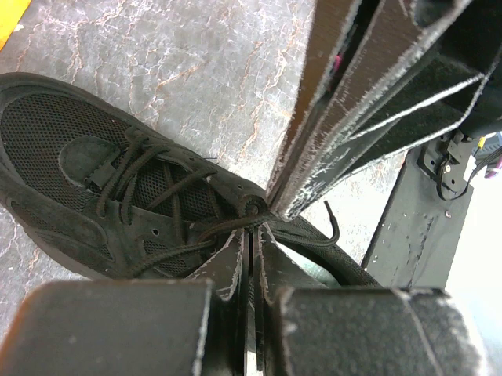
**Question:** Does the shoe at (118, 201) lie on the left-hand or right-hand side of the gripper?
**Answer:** left

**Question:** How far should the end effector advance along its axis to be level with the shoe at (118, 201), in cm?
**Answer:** 1.5

